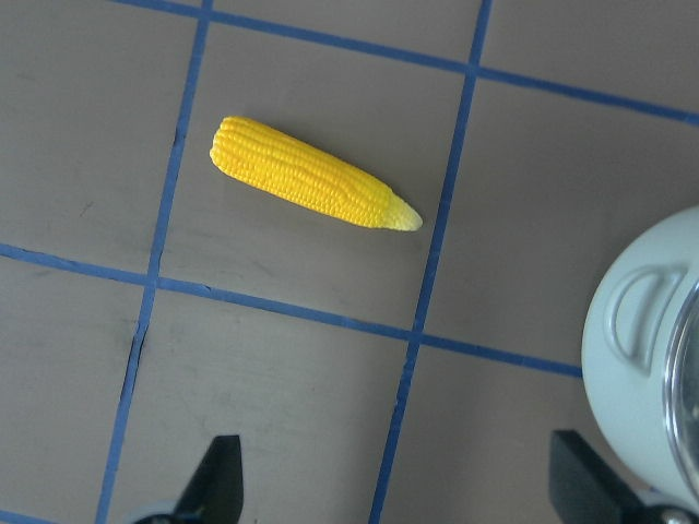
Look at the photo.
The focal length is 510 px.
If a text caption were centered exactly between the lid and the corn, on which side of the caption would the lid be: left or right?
right
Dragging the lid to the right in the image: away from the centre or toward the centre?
away from the centre
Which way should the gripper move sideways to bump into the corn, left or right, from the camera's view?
left
